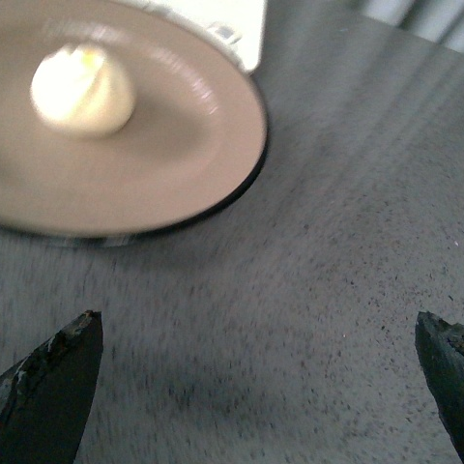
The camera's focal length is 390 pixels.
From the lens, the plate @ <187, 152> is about 10.3 inches away.
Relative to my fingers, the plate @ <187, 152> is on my left.
